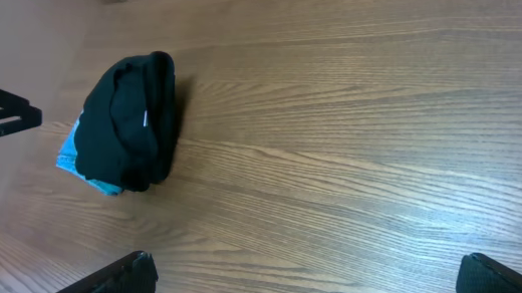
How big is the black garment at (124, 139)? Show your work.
Actual span: about 23.3 cm
Edge pixels: (123, 59), (125, 188)
Apparent span = sqrt((125 - 123)^2 + (188 - 59)^2) = 129 px
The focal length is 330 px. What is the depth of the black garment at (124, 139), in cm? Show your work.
Depth = focal length * actual span / apparent span = 330 * 23.3 / 129 = 59.6 cm
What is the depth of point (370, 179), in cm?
45.5
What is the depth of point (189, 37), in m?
0.74
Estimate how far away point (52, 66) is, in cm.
88.6
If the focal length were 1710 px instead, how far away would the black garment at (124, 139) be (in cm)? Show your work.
Depth = focal length * actual span / apparent span = 1710 * 23.3 / 129 = 308.9 cm
